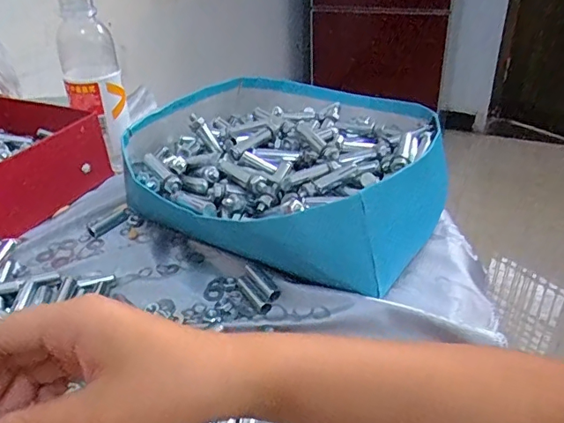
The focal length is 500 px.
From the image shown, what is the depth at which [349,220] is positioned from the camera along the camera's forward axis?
0.359 metres

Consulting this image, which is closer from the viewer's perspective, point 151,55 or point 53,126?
point 53,126

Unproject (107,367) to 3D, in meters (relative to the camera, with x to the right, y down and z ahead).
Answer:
(-0.074, 0.066, 0.209)

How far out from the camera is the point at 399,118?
1.742ft

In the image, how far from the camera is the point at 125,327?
8.49 inches

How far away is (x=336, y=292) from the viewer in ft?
1.269

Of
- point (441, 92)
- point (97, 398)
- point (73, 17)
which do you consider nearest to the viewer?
point (97, 398)

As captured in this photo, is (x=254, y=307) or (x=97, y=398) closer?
(x=97, y=398)

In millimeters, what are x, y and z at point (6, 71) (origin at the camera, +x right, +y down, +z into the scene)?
(-400, -203, 721)

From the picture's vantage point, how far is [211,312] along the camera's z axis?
1.268 ft

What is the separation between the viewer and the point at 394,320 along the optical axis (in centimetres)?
36.3

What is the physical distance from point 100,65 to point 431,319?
18.60 inches

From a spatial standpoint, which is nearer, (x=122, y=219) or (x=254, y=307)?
(x=254, y=307)

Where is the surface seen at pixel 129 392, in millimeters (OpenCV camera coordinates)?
(-64, 77, 210)

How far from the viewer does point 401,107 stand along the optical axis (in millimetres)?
533

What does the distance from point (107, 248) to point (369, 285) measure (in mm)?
246

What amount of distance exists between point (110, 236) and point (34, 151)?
0.124 meters

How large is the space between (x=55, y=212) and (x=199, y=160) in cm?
20.9

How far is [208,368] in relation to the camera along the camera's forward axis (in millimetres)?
222

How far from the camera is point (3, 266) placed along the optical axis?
0.412 metres

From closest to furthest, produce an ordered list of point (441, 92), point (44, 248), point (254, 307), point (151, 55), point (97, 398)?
point (97, 398) → point (254, 307) → point (44, 248) → point (151, 55) → point (441, 92)

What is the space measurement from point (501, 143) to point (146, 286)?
2.345 metres

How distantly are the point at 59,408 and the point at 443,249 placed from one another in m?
0.349
